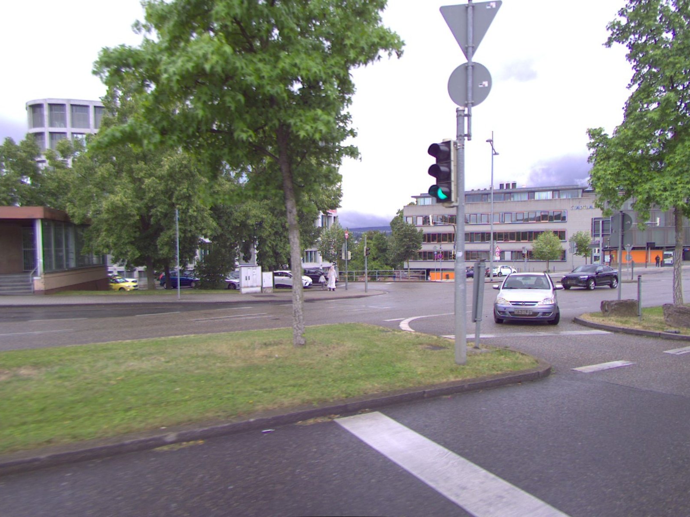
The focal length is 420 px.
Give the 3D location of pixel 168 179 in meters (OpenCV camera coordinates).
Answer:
(-8.25, -3.52, 19.78)

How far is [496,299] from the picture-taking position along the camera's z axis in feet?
39.1

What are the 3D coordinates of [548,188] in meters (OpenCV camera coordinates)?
(35.63, -11.73, 74.50)

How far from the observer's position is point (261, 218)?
24220mm

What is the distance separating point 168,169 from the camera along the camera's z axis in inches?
764

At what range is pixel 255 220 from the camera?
96.0 feet

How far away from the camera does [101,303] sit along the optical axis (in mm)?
17061

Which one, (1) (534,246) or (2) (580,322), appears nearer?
(2) (580,322)

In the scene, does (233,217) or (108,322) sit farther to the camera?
(233,217)

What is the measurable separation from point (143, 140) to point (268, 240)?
750 inches

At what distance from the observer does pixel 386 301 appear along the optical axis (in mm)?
18589

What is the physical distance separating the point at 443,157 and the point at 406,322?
22.9 feet

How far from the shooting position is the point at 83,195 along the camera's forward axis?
19.4 meters

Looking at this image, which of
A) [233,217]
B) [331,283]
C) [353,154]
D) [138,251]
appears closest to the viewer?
[353,154]

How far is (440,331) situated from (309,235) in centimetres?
1737

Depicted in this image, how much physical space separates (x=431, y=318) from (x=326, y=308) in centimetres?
492

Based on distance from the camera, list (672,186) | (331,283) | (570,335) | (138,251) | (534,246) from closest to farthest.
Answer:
(570,335)
(672,186)
(138,251)
(331,283)
(534,246)

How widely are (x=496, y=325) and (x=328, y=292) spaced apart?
13.3 metres

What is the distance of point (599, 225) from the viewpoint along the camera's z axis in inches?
1490

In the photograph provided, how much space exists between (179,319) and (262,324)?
2.76m

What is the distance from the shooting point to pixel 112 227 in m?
20.2

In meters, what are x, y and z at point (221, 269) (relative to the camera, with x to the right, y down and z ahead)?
(-8.61, 0.75, 29.36)

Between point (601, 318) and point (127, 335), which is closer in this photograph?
point (127, 335)
